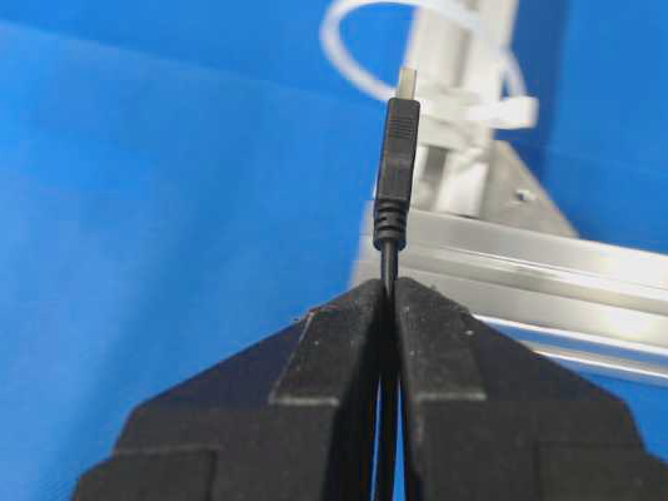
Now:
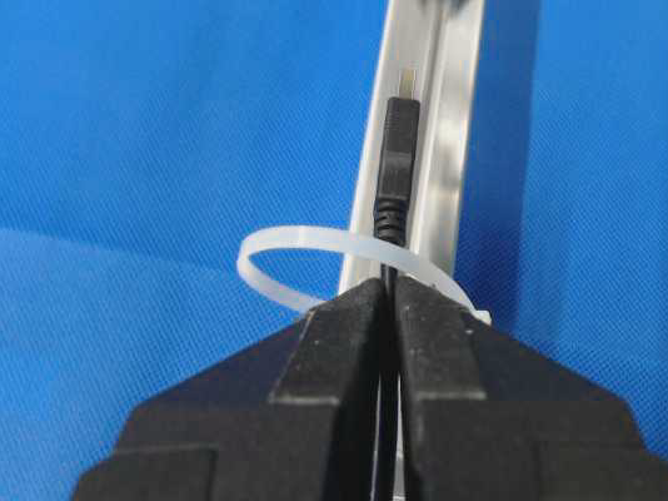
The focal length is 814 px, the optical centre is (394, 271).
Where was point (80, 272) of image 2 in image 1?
[171, 85]
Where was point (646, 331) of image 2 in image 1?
[666, 152]
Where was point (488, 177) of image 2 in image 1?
[529, 22]
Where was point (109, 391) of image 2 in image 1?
[197, 180]
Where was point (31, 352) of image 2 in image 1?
[130, 147]
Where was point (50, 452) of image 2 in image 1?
[147, 226]
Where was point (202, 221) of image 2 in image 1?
[276, 48]
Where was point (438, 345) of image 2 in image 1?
on the gripper
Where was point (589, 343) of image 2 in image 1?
[616, 160]
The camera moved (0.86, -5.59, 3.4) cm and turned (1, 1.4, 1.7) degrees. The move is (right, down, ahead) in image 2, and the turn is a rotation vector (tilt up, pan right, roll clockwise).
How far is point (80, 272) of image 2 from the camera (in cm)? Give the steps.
In image 1: (171, 85)
Lens distortion: small
Without the rotation = (171, 85) rotated by (-1, -1.4, -1.7) degrees = (145, 106)
Disparity in y = 106 - 272 = -166 px
Pixels from centre = 106 - 271 = -165 px
Depth = (focal length × move down - pixels from centre × move ahead) / disparity = (814 × (-5.59) - (-165) × 3.4) / (-166) = (-4550.26 - (-561)) / (-166) = -3989.26 / (-166) = 24.0 cm
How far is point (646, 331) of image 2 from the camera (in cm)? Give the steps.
In image 1: (666, 152)
Lens distortion: small
Without the rotation = (666, 152) rotated by (-1, -1.4, -1.7) degrees = (640, 160)
Disparity in y = 160 - 331 = -171 px
Pixels from centre = 160 - 271 = -111 px
Depth = (focal length × move down - pixels from centre × move ahead) / disparity = (814 × (-5.59) - (-111) × 3.4) / (-171) = (-4550.26 - (-377.4)) / (-171) = -4172.86 / (-171) = 24.4 cm
